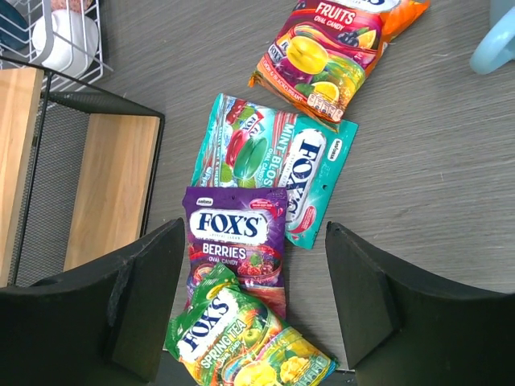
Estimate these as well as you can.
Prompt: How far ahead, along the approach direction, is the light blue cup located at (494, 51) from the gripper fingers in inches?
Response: 4.5

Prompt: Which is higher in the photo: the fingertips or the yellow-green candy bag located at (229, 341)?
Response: the fingertips

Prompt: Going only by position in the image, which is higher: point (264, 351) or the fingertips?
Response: the fingertips

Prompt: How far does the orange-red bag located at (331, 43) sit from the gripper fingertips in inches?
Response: 9.0

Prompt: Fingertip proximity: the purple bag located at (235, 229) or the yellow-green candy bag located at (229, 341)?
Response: purple bag

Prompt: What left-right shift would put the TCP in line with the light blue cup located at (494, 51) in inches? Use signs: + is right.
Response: 6.0

